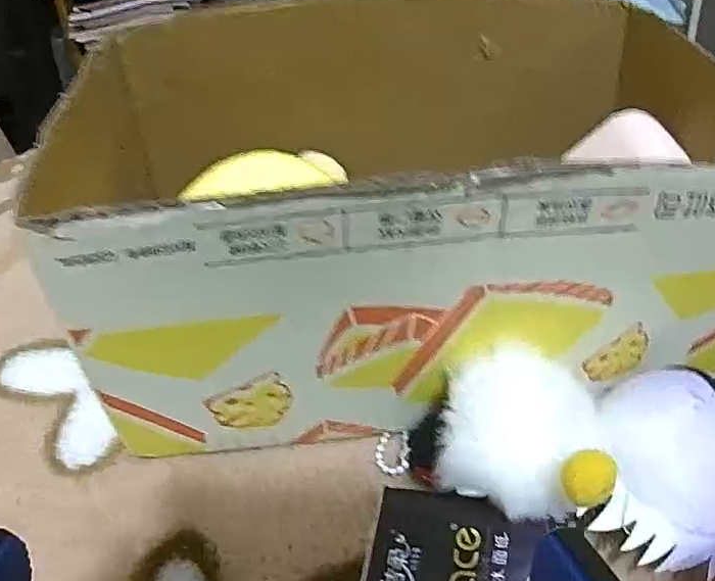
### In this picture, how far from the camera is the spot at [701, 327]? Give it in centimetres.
20.4

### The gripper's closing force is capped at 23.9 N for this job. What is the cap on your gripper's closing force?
23.9 N

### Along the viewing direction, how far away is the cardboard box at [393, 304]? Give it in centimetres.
17.4

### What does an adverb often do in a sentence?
An adverb often describes a verb, such as by telling how an action is done.

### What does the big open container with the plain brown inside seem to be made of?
It seems to be made of cardboard.

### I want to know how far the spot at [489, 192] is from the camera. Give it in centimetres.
15.0

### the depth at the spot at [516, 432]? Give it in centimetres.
16.6

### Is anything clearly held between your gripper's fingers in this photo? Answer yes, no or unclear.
Unclear

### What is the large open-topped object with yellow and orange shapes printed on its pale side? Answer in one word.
Box

